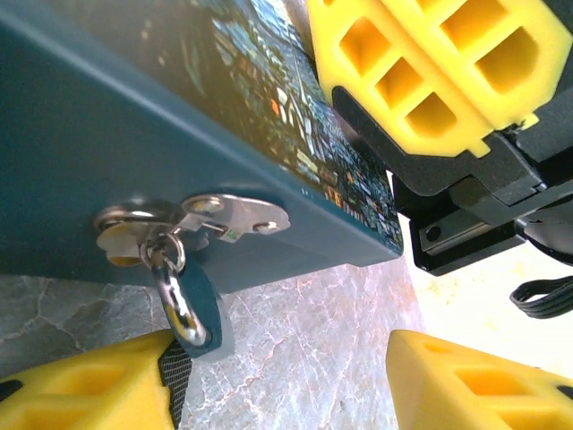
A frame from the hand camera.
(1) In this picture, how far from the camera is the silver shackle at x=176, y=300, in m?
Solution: 0.067 m
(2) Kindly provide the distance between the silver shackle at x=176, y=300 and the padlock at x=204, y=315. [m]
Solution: 0.007 m
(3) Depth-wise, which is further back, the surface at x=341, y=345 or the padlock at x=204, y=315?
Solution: The surface at x=341, y=345
